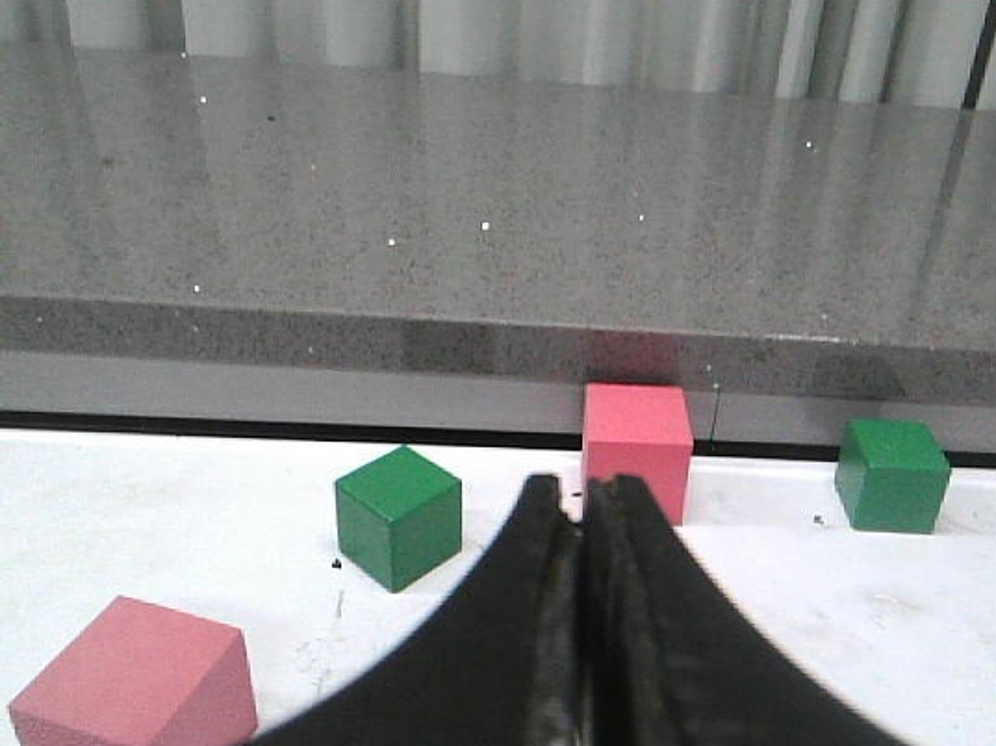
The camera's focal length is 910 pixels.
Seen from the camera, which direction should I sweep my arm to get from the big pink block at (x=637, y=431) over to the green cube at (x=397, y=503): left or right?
left

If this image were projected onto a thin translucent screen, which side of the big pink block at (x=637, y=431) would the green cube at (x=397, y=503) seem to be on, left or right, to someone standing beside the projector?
left

